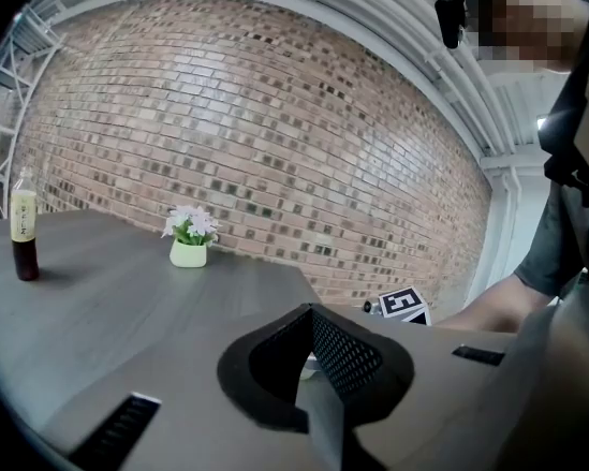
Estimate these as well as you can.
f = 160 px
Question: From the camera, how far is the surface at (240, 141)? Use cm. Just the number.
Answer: 68

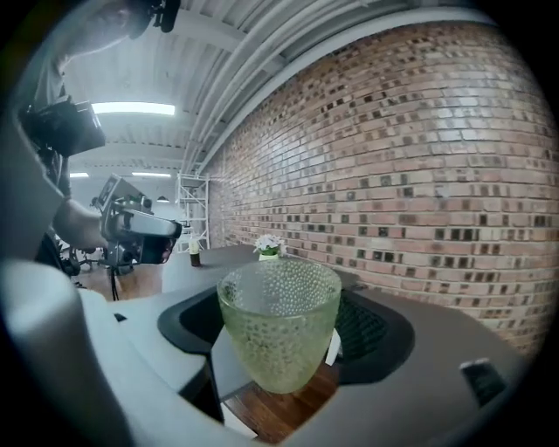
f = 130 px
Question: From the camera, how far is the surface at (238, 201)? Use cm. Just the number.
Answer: 157

